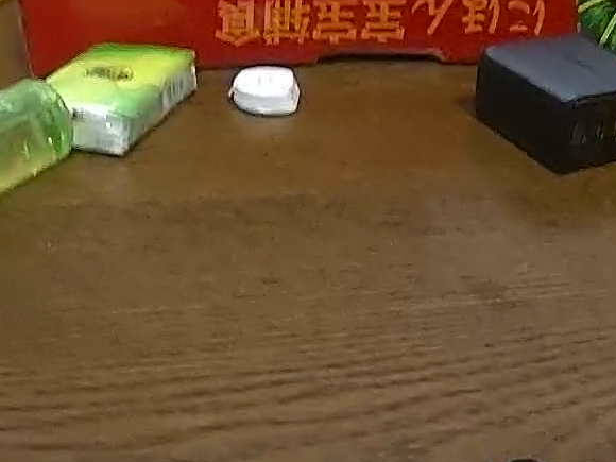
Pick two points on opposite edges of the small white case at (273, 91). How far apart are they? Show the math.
Real size ≈ 2.9 cm
Opposite edges: (228, 91), (300, 91)
Size in the image = 300 - 228 = 72 px
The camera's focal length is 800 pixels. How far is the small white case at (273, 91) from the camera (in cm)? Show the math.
Depth = focal length × real size / size in the image = 800 × 2.9 / 72 = 32.2 cm
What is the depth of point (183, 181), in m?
0.273
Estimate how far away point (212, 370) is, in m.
0.199
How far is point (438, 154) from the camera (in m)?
0.287
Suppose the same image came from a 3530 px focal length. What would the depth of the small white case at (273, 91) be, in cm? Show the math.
Depth = focal length × real size / size in the image = 3530 × 2.9 / 72 = 142.2 cm
